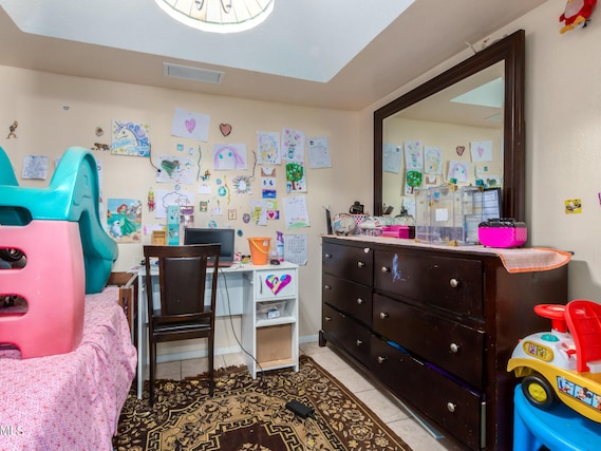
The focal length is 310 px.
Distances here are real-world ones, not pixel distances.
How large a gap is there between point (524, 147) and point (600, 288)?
0.73 meters

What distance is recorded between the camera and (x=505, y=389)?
1.32m

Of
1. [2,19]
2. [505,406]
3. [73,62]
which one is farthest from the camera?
[73,62]

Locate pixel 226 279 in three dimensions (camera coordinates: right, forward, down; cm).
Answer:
(-62, 258, 45)

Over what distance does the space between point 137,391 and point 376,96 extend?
9.32ft

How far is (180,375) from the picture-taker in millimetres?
2234

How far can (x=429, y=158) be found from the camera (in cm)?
223

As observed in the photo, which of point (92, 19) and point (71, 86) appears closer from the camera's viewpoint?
point (92, 19)

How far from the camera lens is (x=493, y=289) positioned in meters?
1.31

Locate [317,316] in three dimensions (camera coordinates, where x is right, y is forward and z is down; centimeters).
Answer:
(15, 297, 86)

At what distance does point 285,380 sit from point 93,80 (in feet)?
8.52

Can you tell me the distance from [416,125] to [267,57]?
1178 millimetres

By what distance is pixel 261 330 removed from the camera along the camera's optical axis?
7.46ft

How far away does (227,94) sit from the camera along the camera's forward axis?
8.56ft

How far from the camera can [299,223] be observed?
9.37 feet

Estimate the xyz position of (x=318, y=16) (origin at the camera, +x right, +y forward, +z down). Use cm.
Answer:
(11, 202, -134)

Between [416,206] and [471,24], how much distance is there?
1.04m

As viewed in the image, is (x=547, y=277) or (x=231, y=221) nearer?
(x=547, y=277)

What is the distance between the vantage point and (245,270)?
7.38 ft

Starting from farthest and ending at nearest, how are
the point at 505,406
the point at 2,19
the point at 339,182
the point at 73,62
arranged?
the point at 339,182 → the point at 73,62 → the point at 2,19 → the point at 505,406

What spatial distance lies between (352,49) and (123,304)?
6.78 ft

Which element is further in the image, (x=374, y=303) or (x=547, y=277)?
(x=374, y=303)

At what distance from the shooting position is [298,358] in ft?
7.72
